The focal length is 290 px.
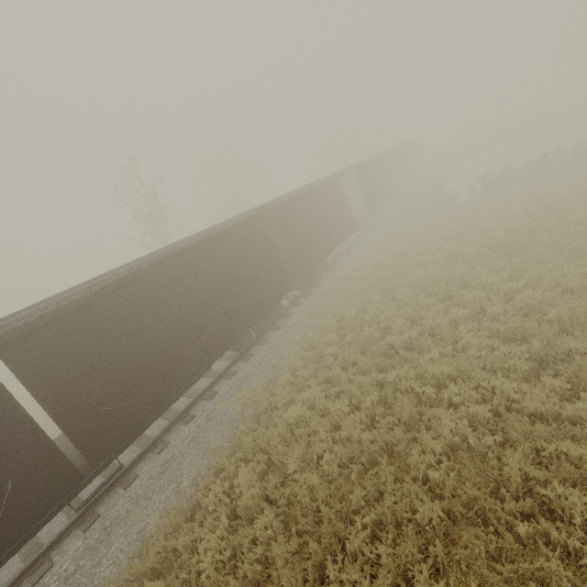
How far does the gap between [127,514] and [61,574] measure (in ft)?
4.51

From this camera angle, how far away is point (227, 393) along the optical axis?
9.87m

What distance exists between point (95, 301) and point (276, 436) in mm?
5572

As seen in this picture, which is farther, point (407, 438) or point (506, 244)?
point (506, 244)

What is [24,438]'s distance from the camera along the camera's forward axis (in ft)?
19.1

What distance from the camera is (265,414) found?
891 cm

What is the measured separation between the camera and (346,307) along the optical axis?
1242 centimetres

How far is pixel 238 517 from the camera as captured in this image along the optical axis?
6.38m

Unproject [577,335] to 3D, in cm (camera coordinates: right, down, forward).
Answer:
(662, 97, 685)

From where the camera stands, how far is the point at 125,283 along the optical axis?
771cm

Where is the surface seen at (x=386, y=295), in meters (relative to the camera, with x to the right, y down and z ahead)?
(3.94, 0.10, 12.43)

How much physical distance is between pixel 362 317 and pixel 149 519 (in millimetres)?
8989

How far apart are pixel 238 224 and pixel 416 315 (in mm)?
7419

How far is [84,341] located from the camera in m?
6.82

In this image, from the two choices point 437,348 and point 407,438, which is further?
point 437,348

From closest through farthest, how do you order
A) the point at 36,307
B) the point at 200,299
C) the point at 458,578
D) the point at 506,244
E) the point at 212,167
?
the point at 458,578 < the point at 36,307 < the point at 200,299 < the point at 506,244 < the point at 212,167

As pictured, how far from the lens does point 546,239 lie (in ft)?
36.8

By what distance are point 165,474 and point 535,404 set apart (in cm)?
864

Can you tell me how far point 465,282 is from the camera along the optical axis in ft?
37.3

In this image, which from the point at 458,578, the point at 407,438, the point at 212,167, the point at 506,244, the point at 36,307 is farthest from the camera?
the point at 212,167

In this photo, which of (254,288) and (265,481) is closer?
(265,481)

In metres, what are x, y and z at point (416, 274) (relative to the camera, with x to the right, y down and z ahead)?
(5.69, -0.87, 13.54)

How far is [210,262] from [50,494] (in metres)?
6.85
